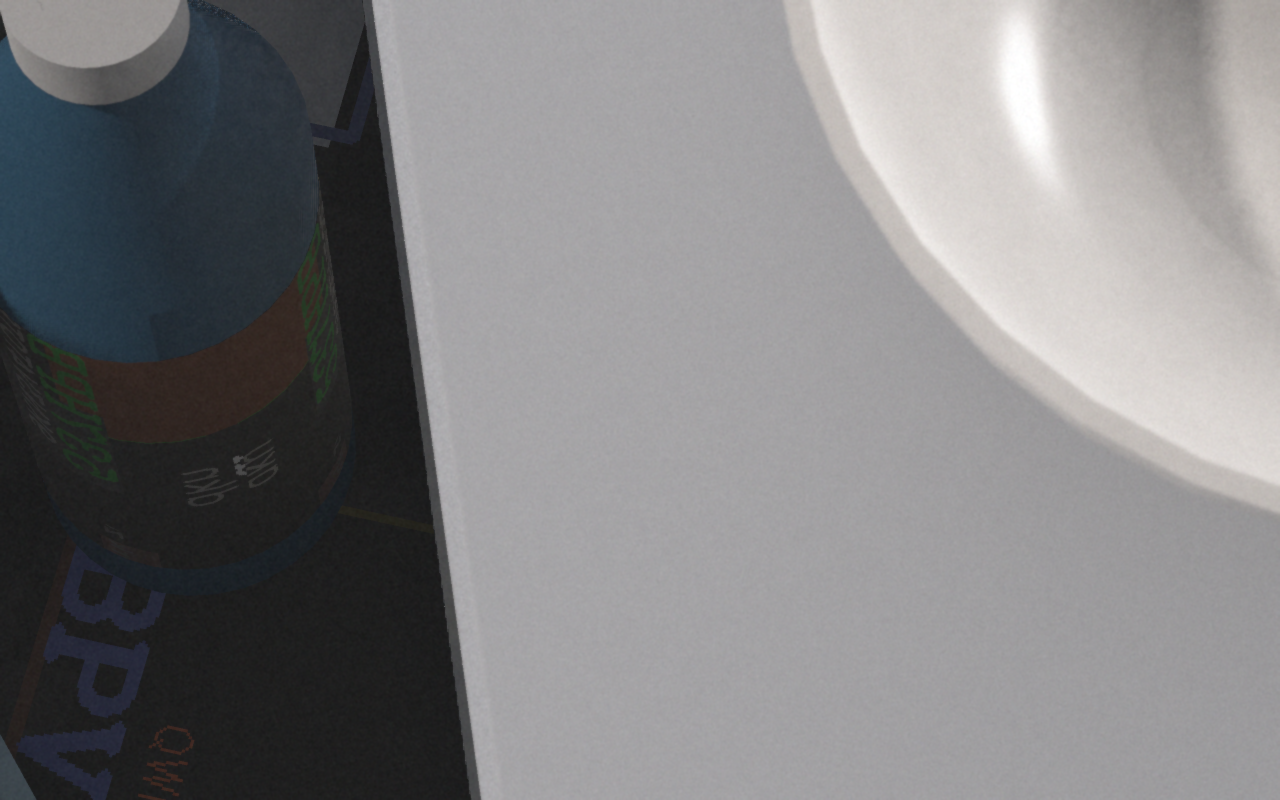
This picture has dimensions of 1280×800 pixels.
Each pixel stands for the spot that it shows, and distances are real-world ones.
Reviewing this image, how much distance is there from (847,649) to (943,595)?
13 mm

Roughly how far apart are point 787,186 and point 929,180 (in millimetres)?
30

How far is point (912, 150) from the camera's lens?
0.476 m

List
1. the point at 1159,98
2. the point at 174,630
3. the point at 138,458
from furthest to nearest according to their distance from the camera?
the point at 174,630
the point at 138,458
the point at 1159,98

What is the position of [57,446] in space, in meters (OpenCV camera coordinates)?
(-0.110, 0.009, 0.801)

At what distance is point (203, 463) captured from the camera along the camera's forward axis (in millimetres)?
793

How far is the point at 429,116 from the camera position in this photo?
505mm

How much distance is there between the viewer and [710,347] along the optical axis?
1.617 feet

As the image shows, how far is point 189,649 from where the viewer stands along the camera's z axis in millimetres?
850

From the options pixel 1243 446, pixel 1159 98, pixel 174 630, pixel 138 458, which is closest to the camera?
pixel 1243 446

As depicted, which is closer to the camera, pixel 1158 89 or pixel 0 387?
pixel 1158 89

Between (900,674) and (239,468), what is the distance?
341 millimetres

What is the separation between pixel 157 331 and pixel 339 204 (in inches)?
6.21

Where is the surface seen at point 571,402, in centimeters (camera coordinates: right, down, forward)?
(-0.8, 0.0, 49.0)

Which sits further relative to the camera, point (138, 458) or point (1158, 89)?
point (138, 458)

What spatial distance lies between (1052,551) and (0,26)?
471 millimetres

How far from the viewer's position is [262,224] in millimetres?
731

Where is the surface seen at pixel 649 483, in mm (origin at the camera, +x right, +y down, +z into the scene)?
(1, 10, 486)

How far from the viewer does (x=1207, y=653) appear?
0.478 meters

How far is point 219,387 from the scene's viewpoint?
30.12 inches

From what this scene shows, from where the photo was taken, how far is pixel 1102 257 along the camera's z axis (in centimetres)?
49.0

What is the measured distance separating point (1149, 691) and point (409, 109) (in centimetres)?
11.2

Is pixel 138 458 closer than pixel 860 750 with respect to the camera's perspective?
No
